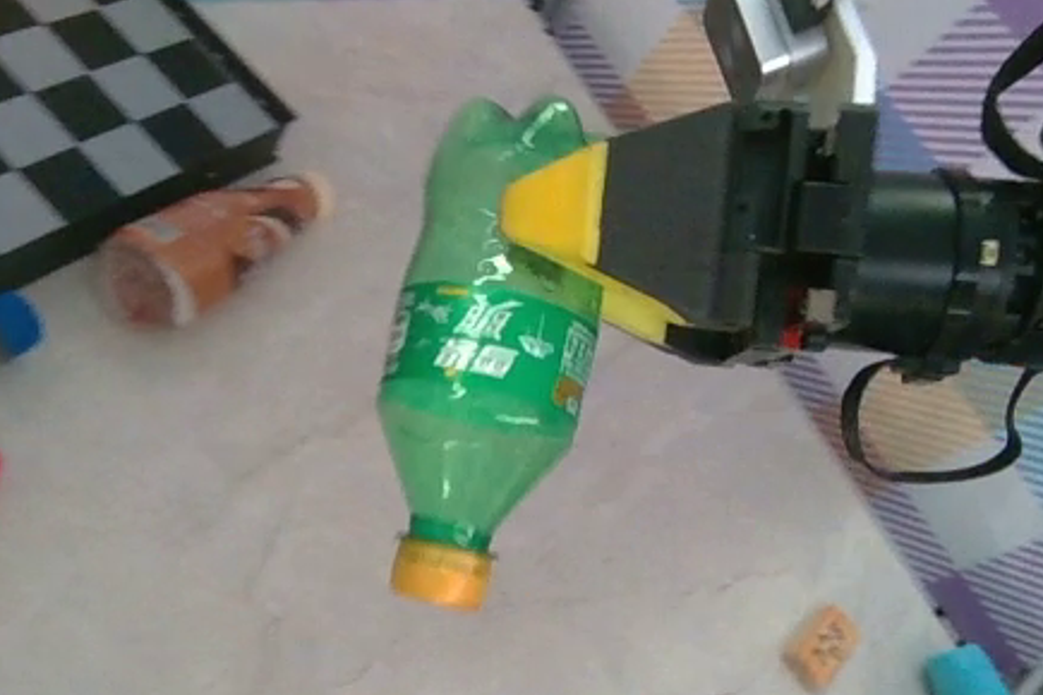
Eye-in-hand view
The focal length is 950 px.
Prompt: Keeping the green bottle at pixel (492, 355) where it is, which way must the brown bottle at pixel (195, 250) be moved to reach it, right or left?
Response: Right.

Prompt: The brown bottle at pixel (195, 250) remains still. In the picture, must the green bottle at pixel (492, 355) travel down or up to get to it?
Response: Up.

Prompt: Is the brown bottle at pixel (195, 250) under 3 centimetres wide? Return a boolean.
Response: False

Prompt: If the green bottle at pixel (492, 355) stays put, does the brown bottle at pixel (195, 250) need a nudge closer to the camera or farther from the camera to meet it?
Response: Closer.

